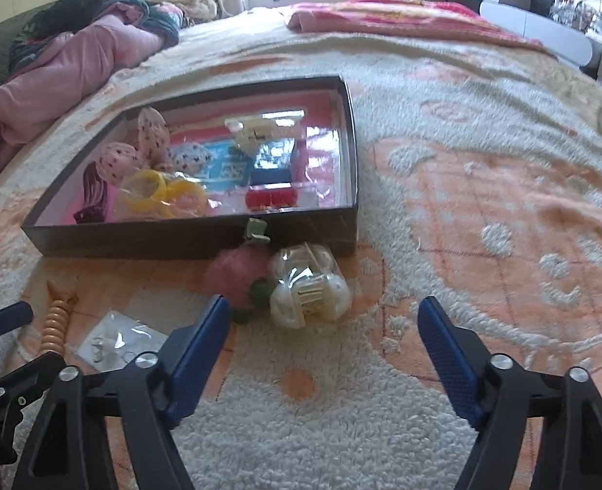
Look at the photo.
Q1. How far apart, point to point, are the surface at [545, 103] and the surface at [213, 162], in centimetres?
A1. roughly 44.7 centimetres

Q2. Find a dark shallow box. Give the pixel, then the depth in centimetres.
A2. [191, 240], 17.3 centimetres

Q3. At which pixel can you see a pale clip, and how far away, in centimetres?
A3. [310, 294], 13.2 centimetres

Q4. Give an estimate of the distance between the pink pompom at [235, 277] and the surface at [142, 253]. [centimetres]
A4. roughly 9.0 centimetres

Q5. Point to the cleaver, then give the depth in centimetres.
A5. I can't find the cleaver in this picture.

